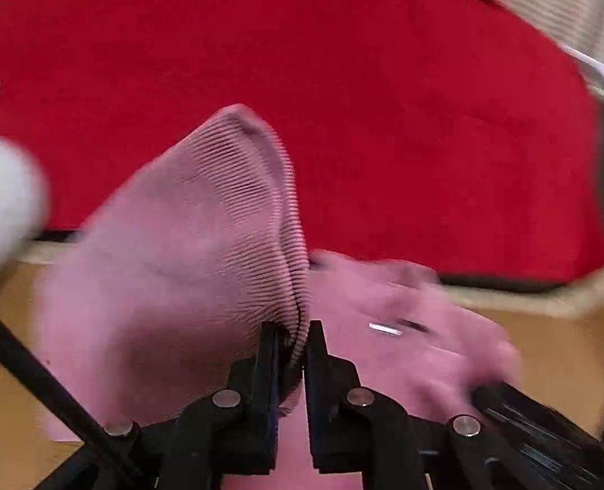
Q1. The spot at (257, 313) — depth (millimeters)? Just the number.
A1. 131

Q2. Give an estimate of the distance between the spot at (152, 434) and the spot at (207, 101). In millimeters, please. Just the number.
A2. 507

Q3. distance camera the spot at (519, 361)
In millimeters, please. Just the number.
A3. 414

